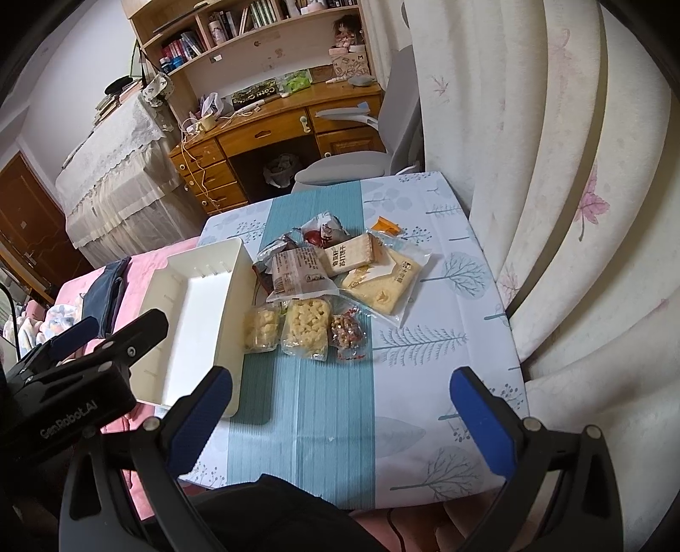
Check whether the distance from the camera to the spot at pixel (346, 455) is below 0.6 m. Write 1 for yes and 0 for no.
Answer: 1
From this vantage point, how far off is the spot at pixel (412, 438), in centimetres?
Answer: 30.2 cm
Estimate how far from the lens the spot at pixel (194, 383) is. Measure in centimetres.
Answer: 40.3 cm
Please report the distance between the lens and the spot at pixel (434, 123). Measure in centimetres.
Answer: 46.4 cm
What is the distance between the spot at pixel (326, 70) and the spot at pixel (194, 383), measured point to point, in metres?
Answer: 1.677 m
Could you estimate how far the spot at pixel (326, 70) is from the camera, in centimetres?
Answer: 113.6 cm
